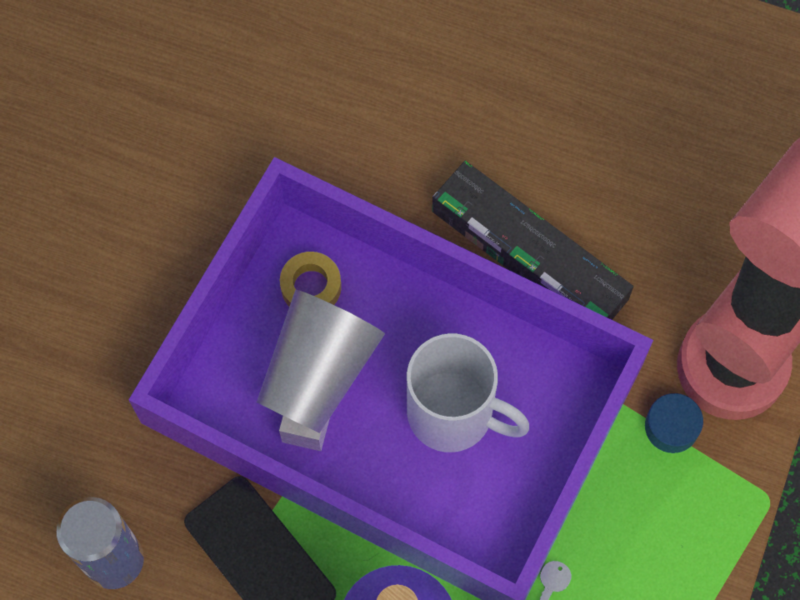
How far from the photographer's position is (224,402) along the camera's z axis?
1.571 metres

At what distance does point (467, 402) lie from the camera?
1.566 meters

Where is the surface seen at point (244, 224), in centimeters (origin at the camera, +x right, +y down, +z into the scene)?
(-14.0, -6.8, 155.2)

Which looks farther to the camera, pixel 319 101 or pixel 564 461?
pixel 319 101

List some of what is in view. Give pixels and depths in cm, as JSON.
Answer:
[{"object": "box", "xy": [527, 242], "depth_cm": 158.5}]

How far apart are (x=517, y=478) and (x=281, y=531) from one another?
0.709ft

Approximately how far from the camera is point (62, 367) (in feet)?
5.207

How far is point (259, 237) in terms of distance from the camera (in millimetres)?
1607

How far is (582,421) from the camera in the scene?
156.4cm

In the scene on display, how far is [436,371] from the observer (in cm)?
156.5

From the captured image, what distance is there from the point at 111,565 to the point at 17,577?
5.35 inches

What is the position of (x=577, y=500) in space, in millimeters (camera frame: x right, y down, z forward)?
(159, 179, 1542)

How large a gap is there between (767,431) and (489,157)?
367mm

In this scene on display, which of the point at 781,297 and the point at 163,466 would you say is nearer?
the point at 781,297

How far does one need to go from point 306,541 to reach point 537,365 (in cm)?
26.4

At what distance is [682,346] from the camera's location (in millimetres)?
1563

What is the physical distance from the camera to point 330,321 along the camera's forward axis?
4.793 feet
